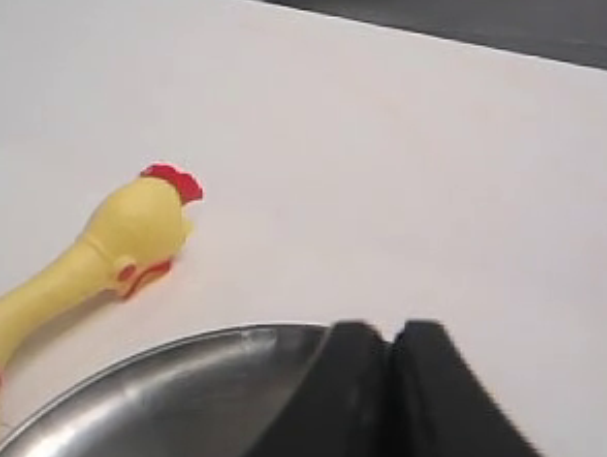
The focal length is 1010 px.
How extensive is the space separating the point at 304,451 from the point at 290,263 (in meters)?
0.497

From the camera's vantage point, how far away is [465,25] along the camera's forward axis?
1.100 metres

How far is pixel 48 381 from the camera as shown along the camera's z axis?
0.534 m

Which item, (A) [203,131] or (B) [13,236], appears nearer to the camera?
(B) [13,236]

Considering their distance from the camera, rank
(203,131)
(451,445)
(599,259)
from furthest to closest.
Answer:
(203,131)
(599,259)
(451,445)

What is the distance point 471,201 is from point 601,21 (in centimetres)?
48.7

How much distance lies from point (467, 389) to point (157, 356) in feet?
1.406

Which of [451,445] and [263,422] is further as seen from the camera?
[263,422]

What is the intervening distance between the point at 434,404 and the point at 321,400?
11mm

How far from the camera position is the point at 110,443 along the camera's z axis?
490 millimetres

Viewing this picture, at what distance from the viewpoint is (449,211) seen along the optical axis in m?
0.601

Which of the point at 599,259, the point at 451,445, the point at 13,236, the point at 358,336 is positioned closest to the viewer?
the point at 451,445

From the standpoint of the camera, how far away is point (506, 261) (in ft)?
1.843

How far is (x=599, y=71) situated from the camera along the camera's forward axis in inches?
27.52

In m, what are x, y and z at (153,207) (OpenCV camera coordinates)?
(-0.080, -0.011, 0.554)

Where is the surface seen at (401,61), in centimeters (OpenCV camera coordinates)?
(7.3, -12.4, 74.4)

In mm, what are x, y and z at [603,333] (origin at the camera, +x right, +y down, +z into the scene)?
(152, 53, 512)

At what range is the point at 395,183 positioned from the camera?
631 mm

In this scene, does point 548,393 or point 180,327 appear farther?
point 180,327

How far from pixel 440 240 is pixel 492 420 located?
1.621ft

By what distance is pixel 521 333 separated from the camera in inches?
20.42

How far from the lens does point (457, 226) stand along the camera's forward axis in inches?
23.24

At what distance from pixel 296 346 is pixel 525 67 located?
0.310m
